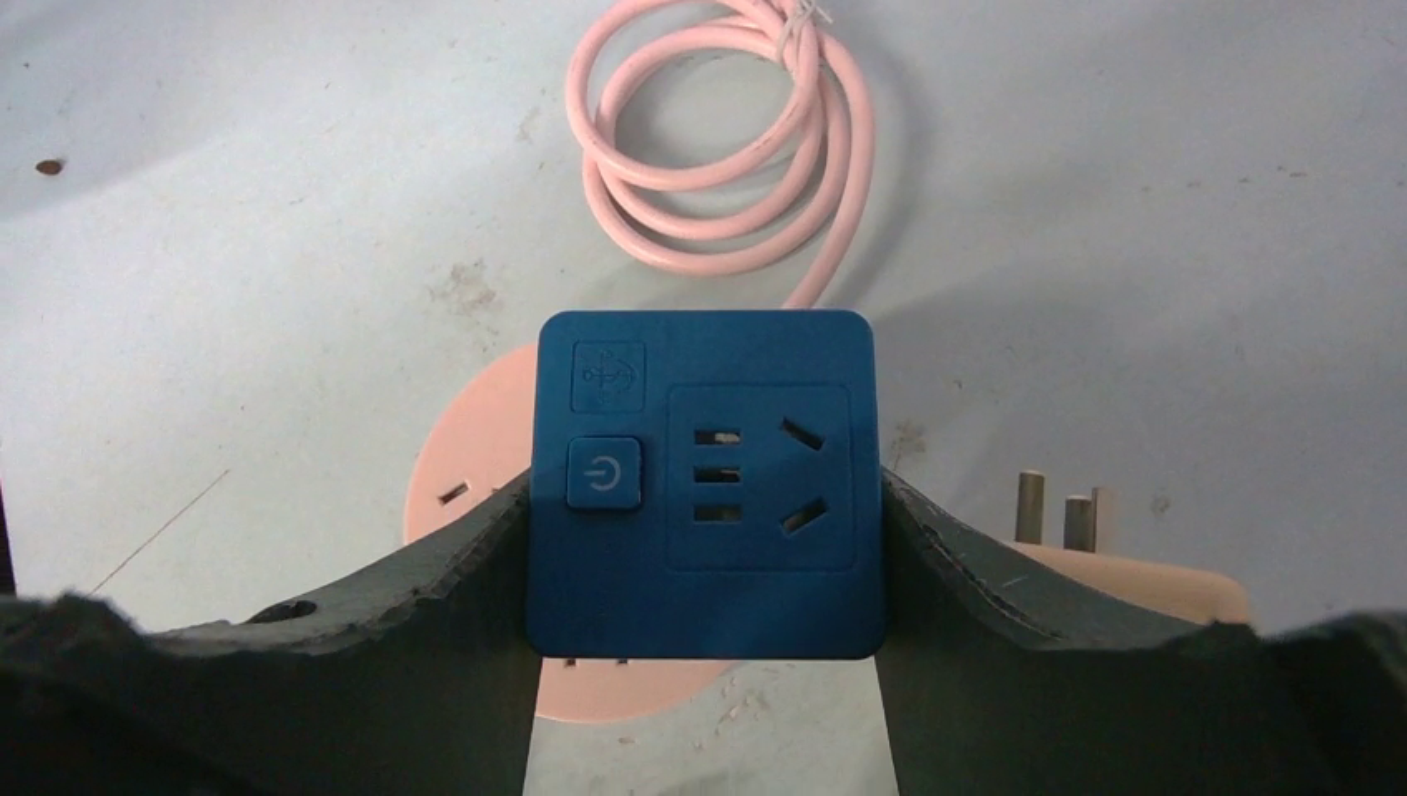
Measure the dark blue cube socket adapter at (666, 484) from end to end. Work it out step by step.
Physical size ~ 5.8 cm
Edge pixels: (531, 484), (880, 484)
Size in the image = 880 - 531 = 349 px
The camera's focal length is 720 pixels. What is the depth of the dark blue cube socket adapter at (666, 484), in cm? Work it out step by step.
Distance = focal length * physical size / size in the image = 720 * 5.8 / 349 = 12.0 cm
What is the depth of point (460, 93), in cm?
25.9
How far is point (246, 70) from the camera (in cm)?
27.1
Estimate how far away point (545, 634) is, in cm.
11.3
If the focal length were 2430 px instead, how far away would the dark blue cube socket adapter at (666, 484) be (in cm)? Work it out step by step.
Distance = focal length * physical size / size in the image = 2430 * 5.8 / 349 = 40.4 cm
